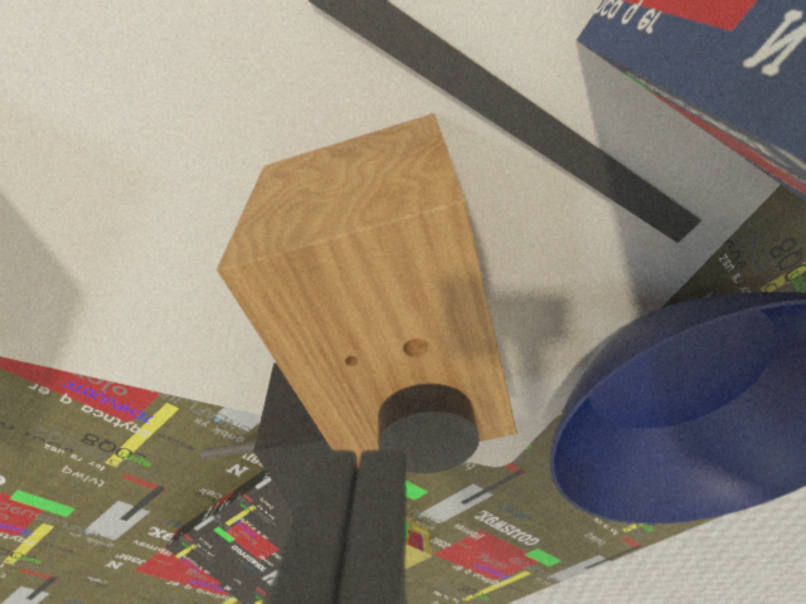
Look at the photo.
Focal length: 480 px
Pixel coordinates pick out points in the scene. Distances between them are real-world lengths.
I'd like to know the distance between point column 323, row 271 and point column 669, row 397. Approximately 23.2 cm
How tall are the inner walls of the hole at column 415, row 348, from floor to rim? Approximately 0.5 cm
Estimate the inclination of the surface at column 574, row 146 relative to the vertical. Approximately 90 deg
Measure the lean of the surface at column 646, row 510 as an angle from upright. Approximately 26 deg
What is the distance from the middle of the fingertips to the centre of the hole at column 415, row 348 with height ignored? Approximately 2.6 cm
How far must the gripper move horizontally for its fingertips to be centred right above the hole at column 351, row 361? Approximately 2.6 cm
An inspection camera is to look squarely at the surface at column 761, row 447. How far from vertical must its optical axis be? Approximately 52 deg
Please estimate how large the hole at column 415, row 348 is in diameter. Approximately 0.8 cm
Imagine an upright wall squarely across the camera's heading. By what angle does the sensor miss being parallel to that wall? Approximately 52 deg
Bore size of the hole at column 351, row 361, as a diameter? Approximately 0.4 cm
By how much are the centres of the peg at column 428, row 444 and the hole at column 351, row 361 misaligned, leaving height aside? Approximately 3.7 cm
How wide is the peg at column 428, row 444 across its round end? Approximately 3.4 cm
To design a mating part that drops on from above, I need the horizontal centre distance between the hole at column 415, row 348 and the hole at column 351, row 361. Approximately 2.1 cm
